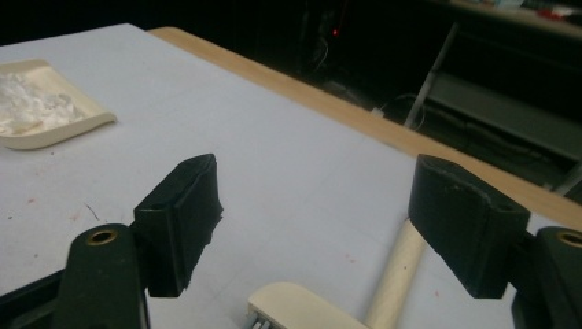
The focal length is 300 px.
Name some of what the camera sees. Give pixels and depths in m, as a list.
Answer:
- brush [394,274]: 0.246 m

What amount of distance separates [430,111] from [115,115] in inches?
63.48

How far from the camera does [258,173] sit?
0.32 m

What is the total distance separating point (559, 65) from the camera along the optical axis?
1.20 m

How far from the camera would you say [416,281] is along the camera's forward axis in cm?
24.4

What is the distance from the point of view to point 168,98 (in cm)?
39.9

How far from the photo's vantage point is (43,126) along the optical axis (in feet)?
1.04

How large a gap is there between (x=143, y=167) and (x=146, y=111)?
0.10 m

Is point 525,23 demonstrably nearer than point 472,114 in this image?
Yes

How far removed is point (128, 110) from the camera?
36.5 centimetres

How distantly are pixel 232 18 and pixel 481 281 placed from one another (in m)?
1.55

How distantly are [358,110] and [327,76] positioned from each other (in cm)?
162.1

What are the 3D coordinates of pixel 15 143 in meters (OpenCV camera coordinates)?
(-0.264, -0.020, 0.284)

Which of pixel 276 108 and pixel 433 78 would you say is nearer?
pixel 276 108

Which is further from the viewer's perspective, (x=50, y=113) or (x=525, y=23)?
(x=525, y=23)

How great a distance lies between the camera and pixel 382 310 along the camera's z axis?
0.22 metres

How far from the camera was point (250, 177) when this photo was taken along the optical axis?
1.012 ft

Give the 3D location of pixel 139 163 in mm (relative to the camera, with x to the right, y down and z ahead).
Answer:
(-153, 0, 300)
